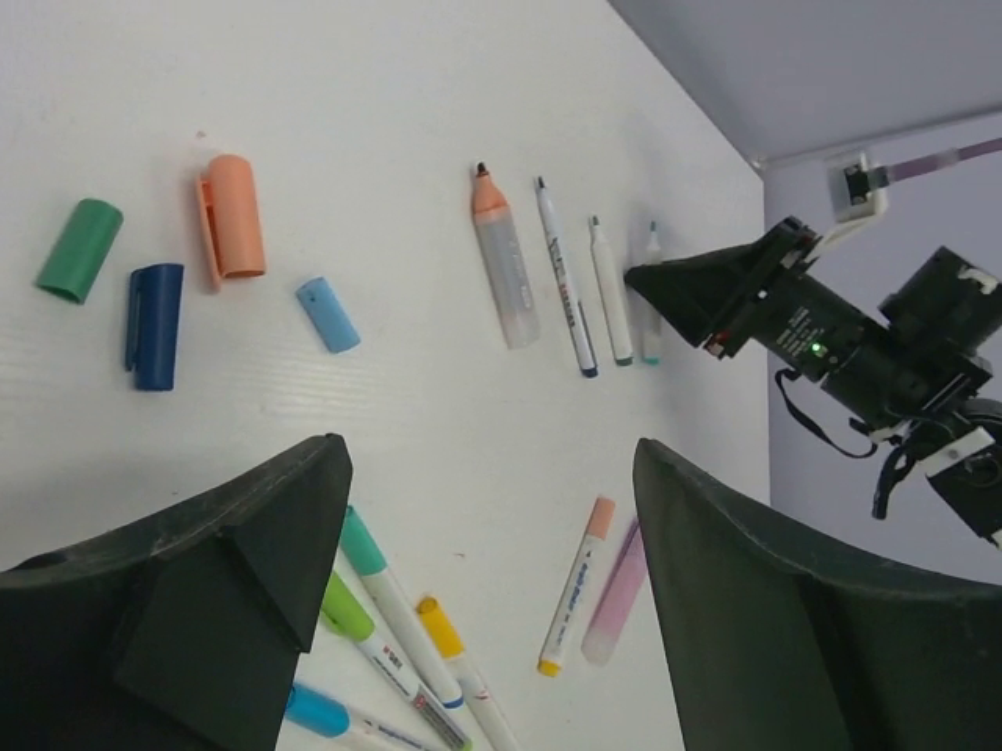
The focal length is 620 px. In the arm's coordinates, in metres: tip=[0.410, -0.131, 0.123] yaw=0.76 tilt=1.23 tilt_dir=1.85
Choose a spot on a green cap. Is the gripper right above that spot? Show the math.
Green cap: at (79, 254)
Going straight down, the gripper lands at: (236, 443)
Gap right in the picture ≈ -0.057 m
Gap up in the picture ≈ 0.054 m
Picture right, in the arm's axes = (cos(yaw), sin(yaw)) = (cos(0.76), sin(0.76)) = (0.725, 0.689)
Picture up, in the arm's axes = (-sin(yaw), cos(yaw)) = (-0.689, 0.725)
Move = gap right · picture right + gap up · picture up = -0.057 · (0.725, 0.689) + 0.054 · (-0.689, 0.725) = (-0.079, 0.000) m
New position = tip + move = (0.410, -0.131) + (-0.079, 0.000) = (0.331, -0.131) m
Length of the move = √((-0.079)² + 0.000²) = 0.079 m
Lined up (within 0.02 m)? 0.079 ≥ 0.02, so no
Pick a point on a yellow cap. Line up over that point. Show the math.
Yellow cap: at (432, 617)
Going straight down, the gripper lands at: (236, 443)
Gap right in the picture ≈ 0.099 m
Gap up in the picture ≈ -0.082 m
Picture right, in the arm's axes = (cos(yaw), sin(yaw)) = (cos(0.76), sin(0.76)) = (0.725, 0.689)
Picture up, in the arm's axes = (-sin(yaw), cos(yaw)) = (-0.689, 0.725)
Move = gap right · picture right + gap up · picture up = 0.099 · (0.725, 0.689) + (-0.082) · (-0.689, 0.725) = (0.128, 0.009) m
New position = tip + move = (0.410, -0.131) + (0.128, 0.009) = (0.538, -0.122) m
Length of the move = √(0.128² + 0.009²) = 0.128 m
Lined up to begin with (within 0.02 m)? 0.128 ≥ 0.02, so no
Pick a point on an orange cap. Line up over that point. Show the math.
Orange cap: at (227, 196)
Going straight down, the gripper lands at: (236, 443)
Gap right in the picture ≈ -0.018 m
Gap up in the picture ≈ 0.082 m
Picture right, in the arm's axes = (cos(yaw), sin(yaw)) = (cos(0.76), sin(0.76)) = (0.725, 0.689)
Picture up, in the arm's axes = (-sin(yaw), cos(yaw)) = (-0.689, 0.725)
Move = gap right · picture right + gap up · picture up = -0.018 · (0.725, 0.689) + 0.082 · (-0.689, 0.725) = (-0.070, 0.047) m
New position = tip + move = (0.410, -0.131) + (-0.070, 0.047) = (0.340, -0.084) m
Length of the move = √((-0.070)² + 0.047²) = 0.084 m
Lined up to begin with (within 0.02 m)? 0.084 ≥ 0.02, so no
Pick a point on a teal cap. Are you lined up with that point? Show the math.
Teal cap: at (364, 554)
Going straight down, the gripper lands at: (236, 443)
Gap right in the picture ≈ 0.055 m
Gap up in the picture ≈ -0.047 m
Picture right, in the arm's axes = (cos(yaw), sin(yaw)) = (cos(0.76), sin(0.76)) = (0.725, 0.689)
Picture up, in the arm's axes = (-sin(yaw), cos(yaw)) = (-0.689, 0.725)
Move = gap right · picture right + gap up · picture up = 0.055 · (0.725, 0.689) + (-0.047) · (-0.689, 0.725) = (0.072, 0.004) m
New position = tip + move = (0.410, -0.131) + (0.072, 0.004) = (0.482, -0.127) m
Length of the move = √(0.072² + 0.004²) = 0.072 m
Lined up (within 0.02 m)? 0.072 ≥ 0.02, so no
